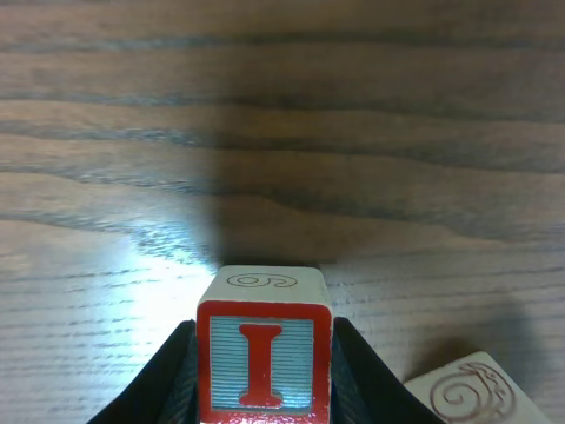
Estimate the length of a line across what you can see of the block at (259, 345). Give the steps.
Actual size ≈ 2.9 cm
Edge pixels: (198, 345), (331, 345)
Apparent size = 331 - 198 = 133 px
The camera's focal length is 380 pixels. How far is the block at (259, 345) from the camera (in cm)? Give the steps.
Depth = focal length × actual size / apparent size = 380 × 2.9 / 133 = 8.3 cm
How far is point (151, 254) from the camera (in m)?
0.12
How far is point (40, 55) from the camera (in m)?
0.10
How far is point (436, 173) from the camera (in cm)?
10.7
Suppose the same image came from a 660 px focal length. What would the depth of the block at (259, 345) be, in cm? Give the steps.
Depth = focal length × actual size / apparent size = 660 × 2.9 / 133 = 14.4 cm
